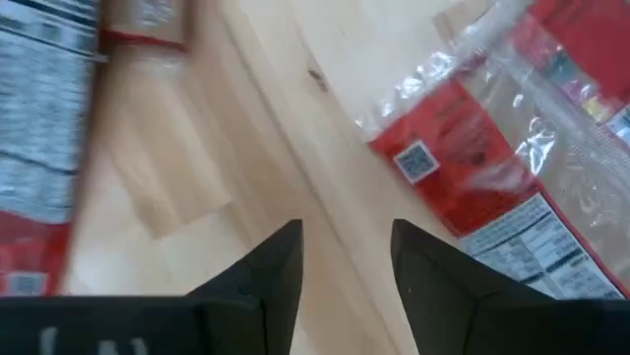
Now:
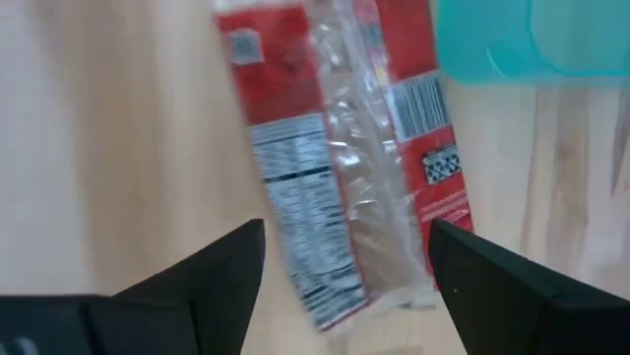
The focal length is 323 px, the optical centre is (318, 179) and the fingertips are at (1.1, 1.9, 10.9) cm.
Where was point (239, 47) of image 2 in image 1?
[412, 165]
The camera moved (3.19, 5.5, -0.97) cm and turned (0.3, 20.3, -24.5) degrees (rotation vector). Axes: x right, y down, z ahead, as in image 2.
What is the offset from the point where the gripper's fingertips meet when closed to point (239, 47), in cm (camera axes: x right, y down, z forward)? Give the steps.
In image 1: (412, 165)
Lens distortion: small
Without the rotation = (412, 165) rotated by (-0.3, -20.3, 24.5) degrees = (295, 182)
Parallax in y = 182 - 47 = 135 px
Pixels from centre = 182 - 179 = 3 px
Depth = (focal length * move down - pixels from centre * move ahead) / parallax = (323 * 5.5 - 3 * (-0.97)) / 135 = (1776.5 - (-2.91)) / 135 = 1779.41 / 135 = 13.2 cm
Right of the camera = (x - centre x) * depth / focal length = (239 - 318) * 13.2 / 323 = -3.2 cm
Down from the camera = (y - centre y) * depth / focal length = (47 - 179) * 13.2 / 323 = -5.4 cm
From the fingertips = (right, down, depth) - fingertips = (-3.2, -5.4, 13.2) - (1.1, 1.9, 10.9) = (-4.3, -7.3, 2.3) cm
Is that point where the fingertips would close? no
